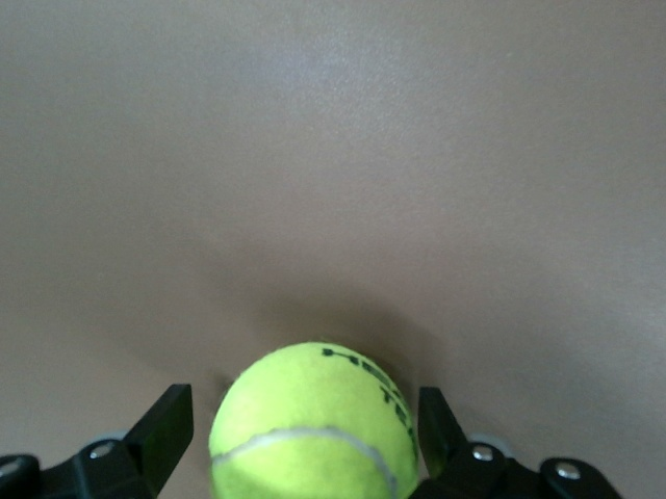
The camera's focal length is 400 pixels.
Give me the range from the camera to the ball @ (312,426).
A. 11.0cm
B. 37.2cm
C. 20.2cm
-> A. 11.0cm
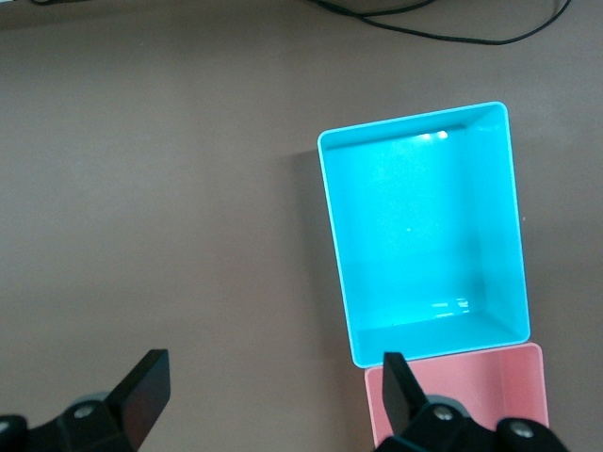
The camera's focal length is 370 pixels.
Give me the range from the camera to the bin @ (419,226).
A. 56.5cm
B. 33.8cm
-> A. 56.5cm
